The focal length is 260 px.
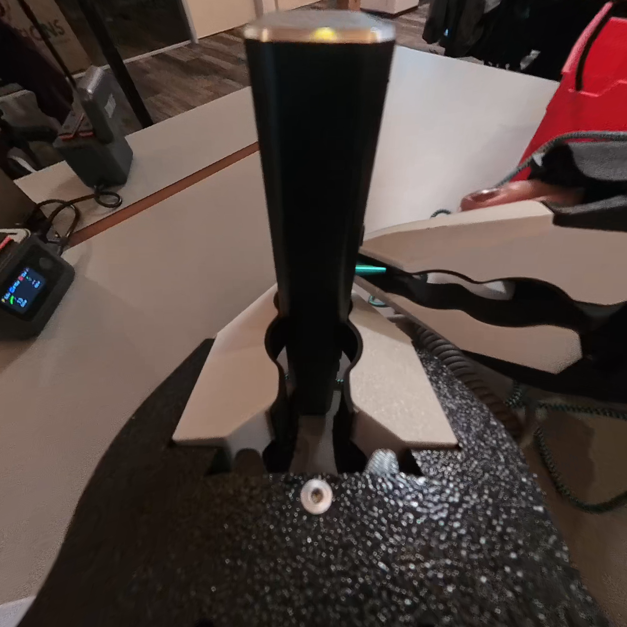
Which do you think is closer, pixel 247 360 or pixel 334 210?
pixel 334 210

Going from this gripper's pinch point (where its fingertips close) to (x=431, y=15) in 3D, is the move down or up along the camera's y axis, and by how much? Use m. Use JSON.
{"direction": "up", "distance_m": 1.535}

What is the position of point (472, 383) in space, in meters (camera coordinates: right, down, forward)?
(0.092, 0.041, 0.153)

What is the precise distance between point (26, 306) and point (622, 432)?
1.362ft

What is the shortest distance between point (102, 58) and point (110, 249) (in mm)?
3812

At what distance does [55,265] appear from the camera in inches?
8.67

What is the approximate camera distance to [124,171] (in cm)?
31.2

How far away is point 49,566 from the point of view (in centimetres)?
13.6

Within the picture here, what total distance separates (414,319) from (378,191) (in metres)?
0.226

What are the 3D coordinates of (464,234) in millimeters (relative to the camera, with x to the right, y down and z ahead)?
(50, -26, 88)

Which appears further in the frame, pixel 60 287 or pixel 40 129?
pixel 40 129

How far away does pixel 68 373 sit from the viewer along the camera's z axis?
0.632 feet

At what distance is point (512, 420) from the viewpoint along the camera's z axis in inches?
5.47

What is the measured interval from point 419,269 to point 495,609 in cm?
8.4

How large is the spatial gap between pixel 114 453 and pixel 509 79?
2.211 ft

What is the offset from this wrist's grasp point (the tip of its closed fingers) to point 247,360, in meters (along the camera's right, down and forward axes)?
(-0.022, 0.031, -0.067)

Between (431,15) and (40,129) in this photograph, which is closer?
(431,15)

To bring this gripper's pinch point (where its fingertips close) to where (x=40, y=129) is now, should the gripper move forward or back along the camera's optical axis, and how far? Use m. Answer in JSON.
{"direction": "forward", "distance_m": 1.430}

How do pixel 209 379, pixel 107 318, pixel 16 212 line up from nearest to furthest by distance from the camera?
pixel 209 379, pixel 107 318, pixel 16 212

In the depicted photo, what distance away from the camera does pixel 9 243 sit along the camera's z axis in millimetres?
194

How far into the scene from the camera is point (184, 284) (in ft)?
0.764

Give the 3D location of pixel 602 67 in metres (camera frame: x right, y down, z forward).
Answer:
(0.326, -0.277, 0.296)

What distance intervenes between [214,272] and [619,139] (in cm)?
25.3

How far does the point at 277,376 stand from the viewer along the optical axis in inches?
3.13

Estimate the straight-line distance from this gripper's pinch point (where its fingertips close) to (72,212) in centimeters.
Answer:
31.5

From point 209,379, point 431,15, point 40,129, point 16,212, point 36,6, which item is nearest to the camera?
point 209,379

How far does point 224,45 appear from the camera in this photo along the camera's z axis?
2835 millimetres
